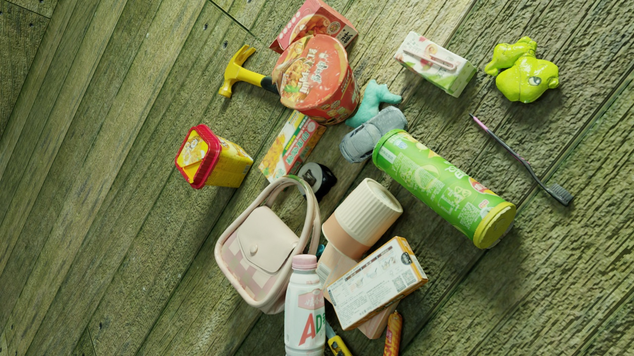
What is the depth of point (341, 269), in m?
0.722
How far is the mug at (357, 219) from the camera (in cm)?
72.8
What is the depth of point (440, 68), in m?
0.680
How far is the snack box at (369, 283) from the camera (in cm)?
68.0
